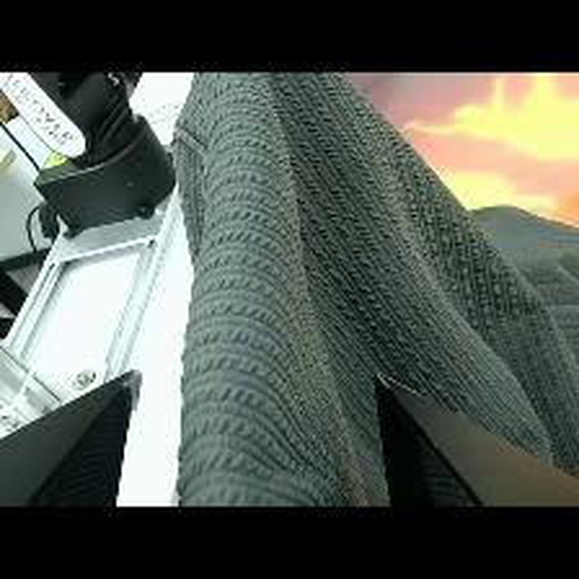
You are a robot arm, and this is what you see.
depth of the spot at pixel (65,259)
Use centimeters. 69.7
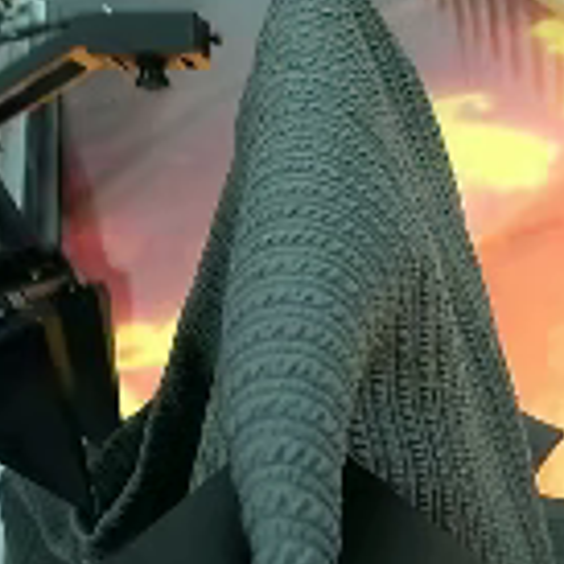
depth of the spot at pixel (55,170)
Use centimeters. 81.7
